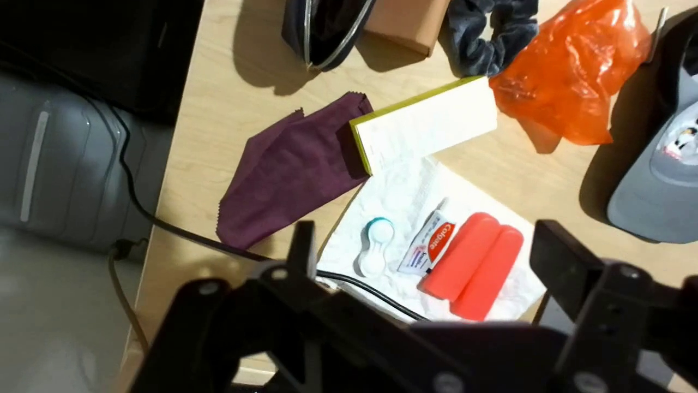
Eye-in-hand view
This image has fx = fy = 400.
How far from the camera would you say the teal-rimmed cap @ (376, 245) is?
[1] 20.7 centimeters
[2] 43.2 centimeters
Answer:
2
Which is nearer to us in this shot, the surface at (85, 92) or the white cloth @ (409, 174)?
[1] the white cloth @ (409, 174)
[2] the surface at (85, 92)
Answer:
1
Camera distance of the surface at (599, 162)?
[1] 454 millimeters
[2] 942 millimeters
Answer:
1
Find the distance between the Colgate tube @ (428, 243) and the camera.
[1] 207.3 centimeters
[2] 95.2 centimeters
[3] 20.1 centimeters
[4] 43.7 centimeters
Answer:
4
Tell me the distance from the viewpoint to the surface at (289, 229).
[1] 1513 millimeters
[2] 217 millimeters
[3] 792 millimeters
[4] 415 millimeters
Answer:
4
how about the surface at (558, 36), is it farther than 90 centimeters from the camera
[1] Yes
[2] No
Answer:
2
